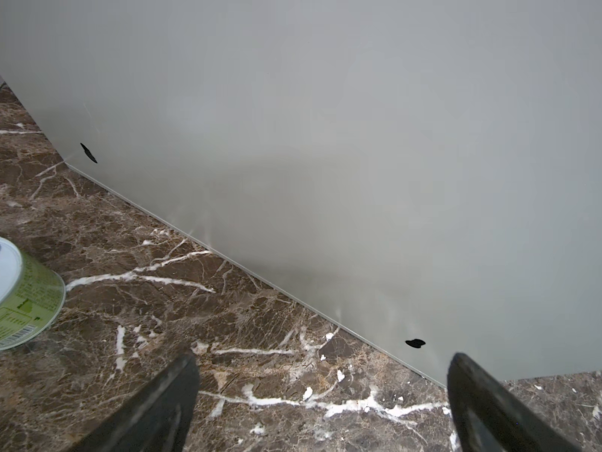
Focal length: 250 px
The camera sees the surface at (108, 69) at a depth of 0.16 metres.
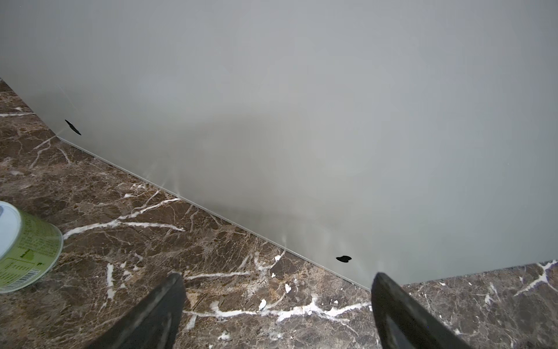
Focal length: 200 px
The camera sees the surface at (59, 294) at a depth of 0.22 metres.
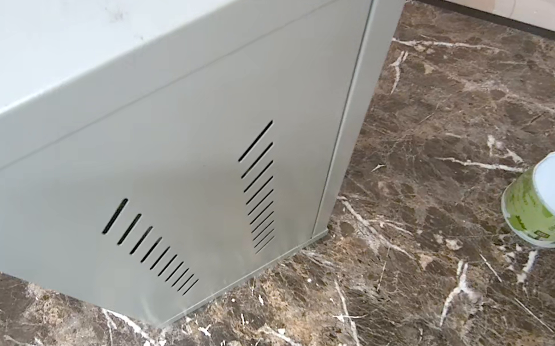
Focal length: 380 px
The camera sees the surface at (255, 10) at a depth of 0.12 metres.
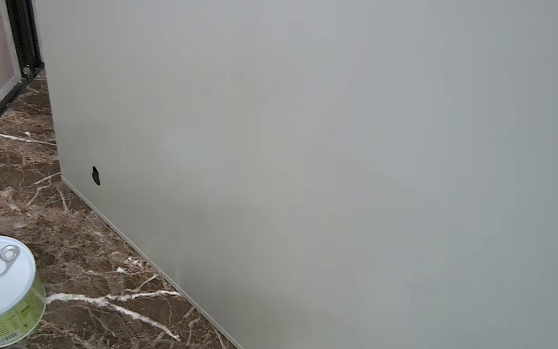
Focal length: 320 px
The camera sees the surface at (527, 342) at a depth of 0.17 metres.
